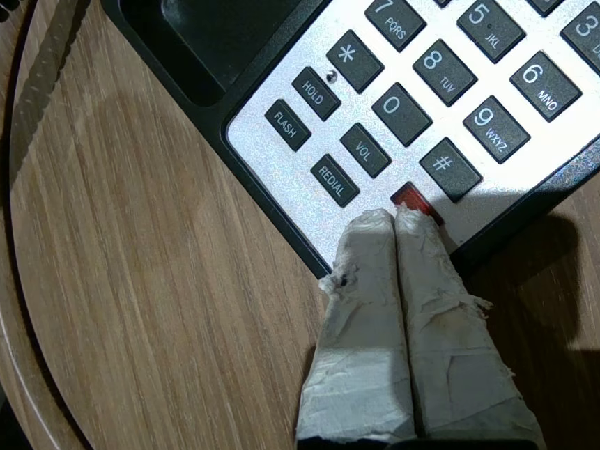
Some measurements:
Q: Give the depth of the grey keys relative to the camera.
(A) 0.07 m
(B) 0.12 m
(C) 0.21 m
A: (B) 0.12 m
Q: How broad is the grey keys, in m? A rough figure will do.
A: 0.01 m
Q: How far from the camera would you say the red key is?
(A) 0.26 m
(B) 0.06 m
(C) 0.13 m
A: (C) 0.13 m
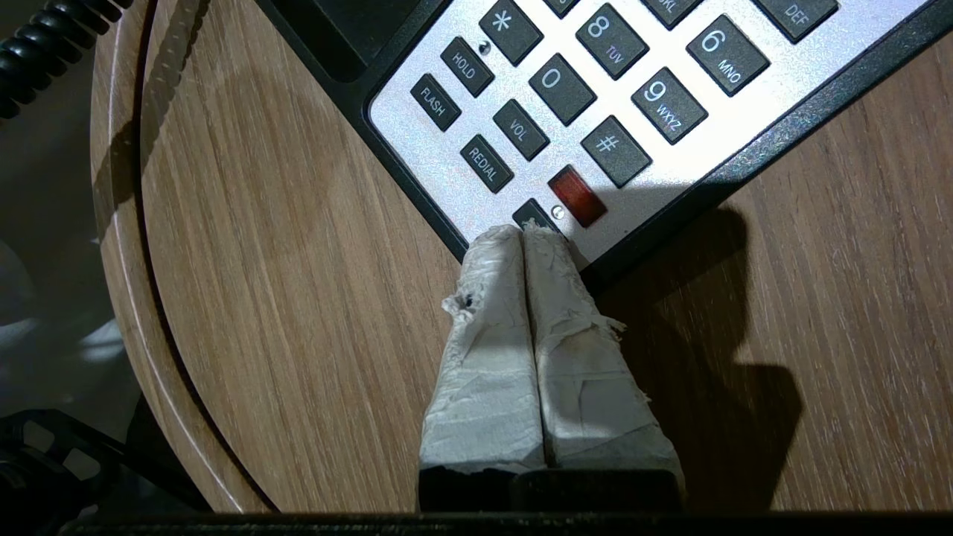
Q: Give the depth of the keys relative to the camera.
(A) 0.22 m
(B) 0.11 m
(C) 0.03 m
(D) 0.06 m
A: (B) 0.11 m
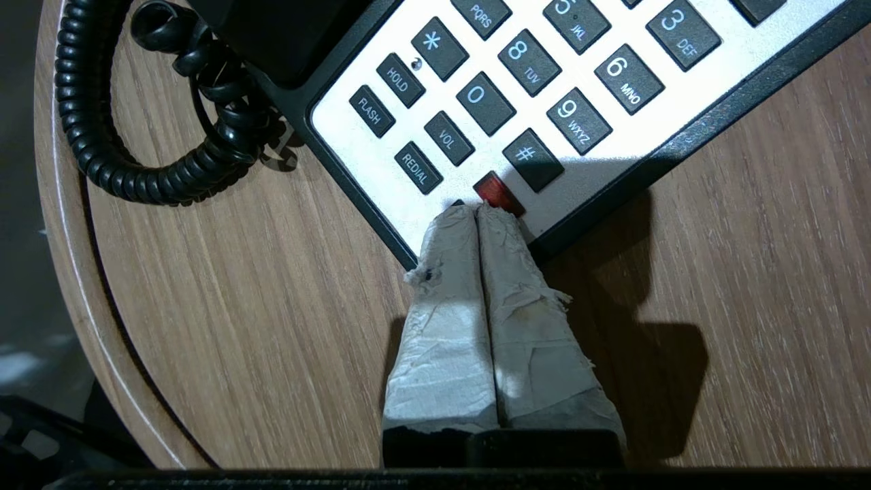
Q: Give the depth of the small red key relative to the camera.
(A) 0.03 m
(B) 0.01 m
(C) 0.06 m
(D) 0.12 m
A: (D) 0.12 m
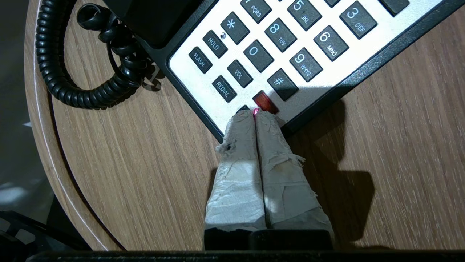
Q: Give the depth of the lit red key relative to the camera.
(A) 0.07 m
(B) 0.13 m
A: (B) 0.13 m
